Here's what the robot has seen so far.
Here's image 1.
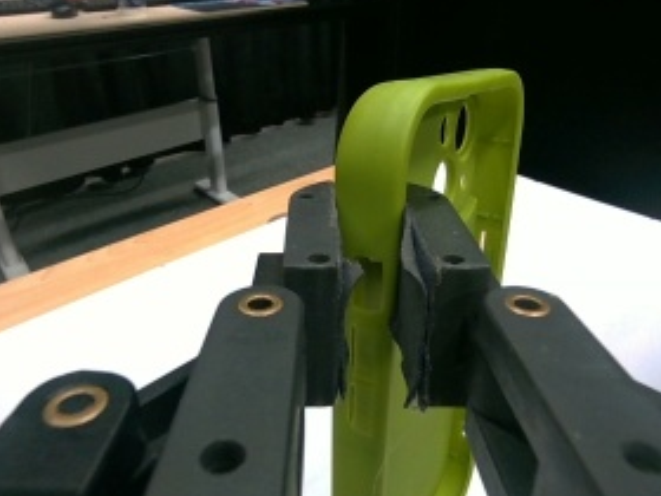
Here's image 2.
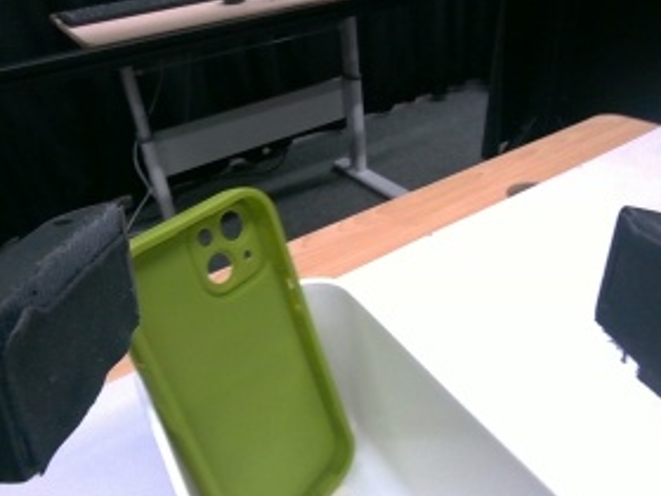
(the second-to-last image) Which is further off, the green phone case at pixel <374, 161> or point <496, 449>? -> That would be the green phone case at pixel <374, 161>.
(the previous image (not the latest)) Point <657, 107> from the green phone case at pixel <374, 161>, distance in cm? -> It's about 107.0 cm.
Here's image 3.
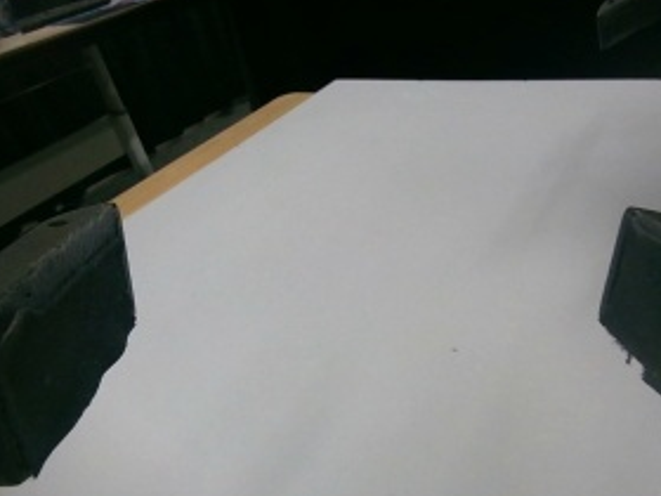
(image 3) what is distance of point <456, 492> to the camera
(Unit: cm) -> It's about 21.1 cm away.
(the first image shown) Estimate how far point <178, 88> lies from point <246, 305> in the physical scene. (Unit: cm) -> Best guess: 219.6 cm.
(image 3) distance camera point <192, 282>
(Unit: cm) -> It's 37.4 cm away.
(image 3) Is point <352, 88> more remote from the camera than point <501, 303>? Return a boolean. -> True
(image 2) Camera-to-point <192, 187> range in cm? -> Depth: 208.0 cm.
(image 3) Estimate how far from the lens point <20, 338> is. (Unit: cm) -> Its depth is about 6.5 cm.
